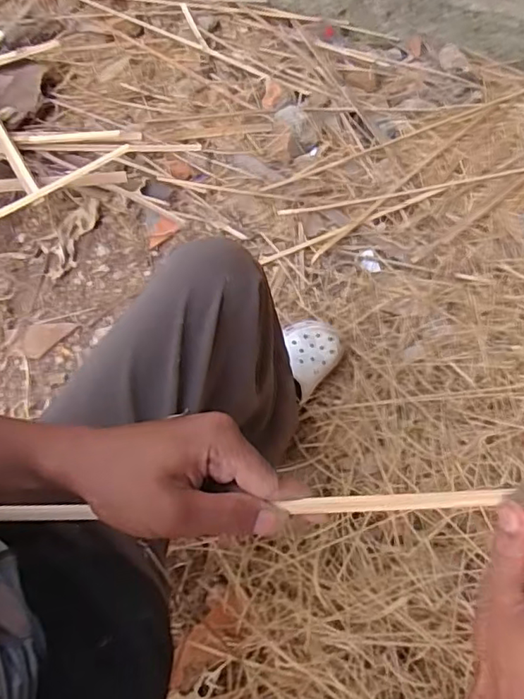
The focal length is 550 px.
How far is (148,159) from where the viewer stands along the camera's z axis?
1.165 metres

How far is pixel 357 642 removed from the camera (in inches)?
29.75

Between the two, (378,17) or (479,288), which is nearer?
(479,288)

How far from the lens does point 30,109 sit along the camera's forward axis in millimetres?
1220

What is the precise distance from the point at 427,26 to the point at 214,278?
1.173 meters

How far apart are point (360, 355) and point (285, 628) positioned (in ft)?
1.413

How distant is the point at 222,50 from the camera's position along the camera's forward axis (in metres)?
1.323

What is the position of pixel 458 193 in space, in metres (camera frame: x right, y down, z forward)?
(0.423, -0.339, 1.099)

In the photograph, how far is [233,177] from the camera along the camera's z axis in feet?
3.768

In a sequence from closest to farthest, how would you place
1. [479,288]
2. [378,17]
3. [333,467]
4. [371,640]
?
[371,640]
[333,467]
[479,288]
[378,17]

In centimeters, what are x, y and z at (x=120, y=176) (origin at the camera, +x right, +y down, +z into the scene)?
(-27.2, -35.6, 110.6)

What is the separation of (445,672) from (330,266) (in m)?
0.680

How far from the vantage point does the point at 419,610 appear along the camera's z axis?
2.448 ft

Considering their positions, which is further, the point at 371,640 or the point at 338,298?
the point at 338,298

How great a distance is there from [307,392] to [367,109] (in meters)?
0.716

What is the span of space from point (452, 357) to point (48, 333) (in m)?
0.719

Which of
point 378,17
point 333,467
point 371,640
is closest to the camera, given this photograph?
point 371,640

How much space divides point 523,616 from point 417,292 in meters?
0.793

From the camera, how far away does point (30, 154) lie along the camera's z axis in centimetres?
115.5

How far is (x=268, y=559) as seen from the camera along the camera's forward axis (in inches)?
32.09

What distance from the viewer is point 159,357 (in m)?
0.545

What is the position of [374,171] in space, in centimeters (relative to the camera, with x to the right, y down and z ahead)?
(25.1, -39.4, 113.5)

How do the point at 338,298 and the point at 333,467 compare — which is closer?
the point at 333,467
